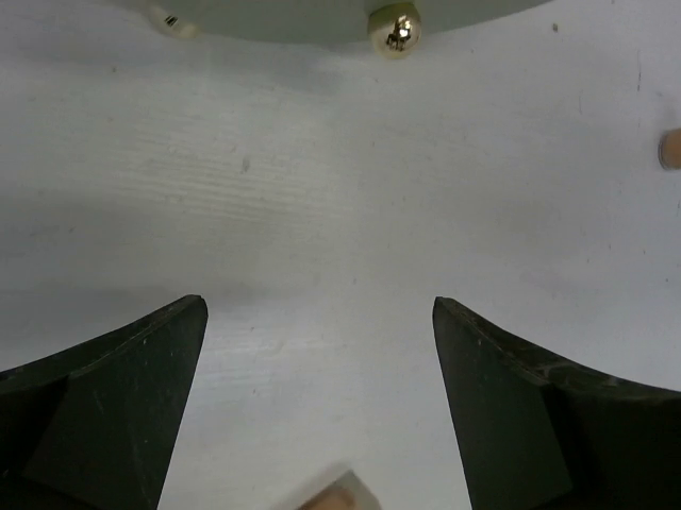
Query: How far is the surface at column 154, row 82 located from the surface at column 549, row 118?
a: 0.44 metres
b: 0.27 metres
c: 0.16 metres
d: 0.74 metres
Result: b
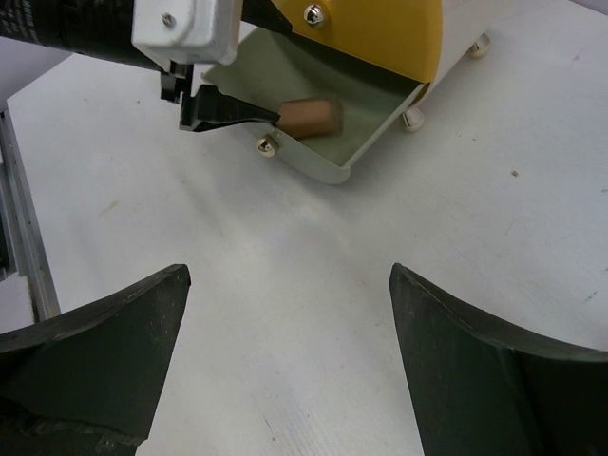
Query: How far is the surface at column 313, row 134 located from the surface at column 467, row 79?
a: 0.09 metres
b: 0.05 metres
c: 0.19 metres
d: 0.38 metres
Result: c
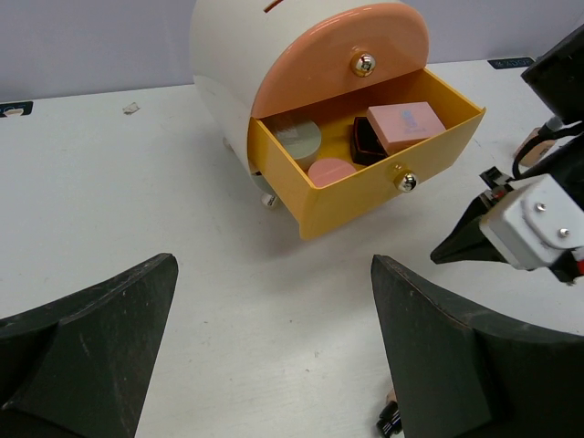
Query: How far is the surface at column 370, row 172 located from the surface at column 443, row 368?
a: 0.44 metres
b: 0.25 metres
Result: b
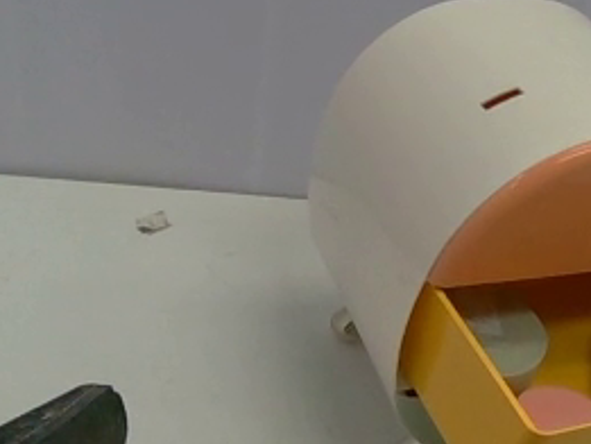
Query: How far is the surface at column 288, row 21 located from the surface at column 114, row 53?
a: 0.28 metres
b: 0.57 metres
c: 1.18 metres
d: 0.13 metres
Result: d
